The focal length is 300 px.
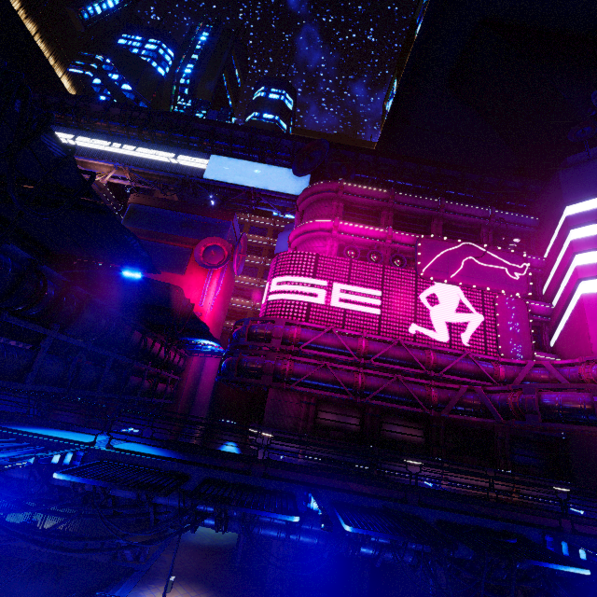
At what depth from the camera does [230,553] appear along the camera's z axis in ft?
75.3

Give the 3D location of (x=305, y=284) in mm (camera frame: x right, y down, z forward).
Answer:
(574, -1109, 24484)

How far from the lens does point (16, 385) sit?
11.2m

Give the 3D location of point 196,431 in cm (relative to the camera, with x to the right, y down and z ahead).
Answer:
(-982, 1278, 2870)

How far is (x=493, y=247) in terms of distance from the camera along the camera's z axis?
2681 centimetres

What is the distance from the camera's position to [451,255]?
86.4 ft

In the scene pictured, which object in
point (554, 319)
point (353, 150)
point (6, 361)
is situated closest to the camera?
point (6, 361)

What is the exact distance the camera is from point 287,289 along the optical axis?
24547 millimetres

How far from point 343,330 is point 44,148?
61.0 feet

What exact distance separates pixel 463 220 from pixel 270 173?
2281cm

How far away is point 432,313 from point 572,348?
11.1 m

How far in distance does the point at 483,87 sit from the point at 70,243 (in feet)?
184

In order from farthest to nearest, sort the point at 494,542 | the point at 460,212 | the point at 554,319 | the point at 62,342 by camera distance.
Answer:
the point at 460,212
the point at 554,319
the point at 62,342
the point at 494,542

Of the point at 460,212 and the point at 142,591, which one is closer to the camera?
the point at 142,591

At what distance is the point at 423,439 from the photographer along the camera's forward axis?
74.5 feet

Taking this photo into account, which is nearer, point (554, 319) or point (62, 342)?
point (62, 342)

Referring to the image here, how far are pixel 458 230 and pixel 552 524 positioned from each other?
24821 mm

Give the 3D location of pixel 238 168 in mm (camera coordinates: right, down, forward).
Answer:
(-7577, -16389, 37594)

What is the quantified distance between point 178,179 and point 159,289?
92.6 feet

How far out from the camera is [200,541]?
945 inches

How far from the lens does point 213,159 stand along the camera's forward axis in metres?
37.8

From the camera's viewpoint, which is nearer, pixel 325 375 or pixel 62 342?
pixel 62 342

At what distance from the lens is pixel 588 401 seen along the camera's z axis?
46.9 ft
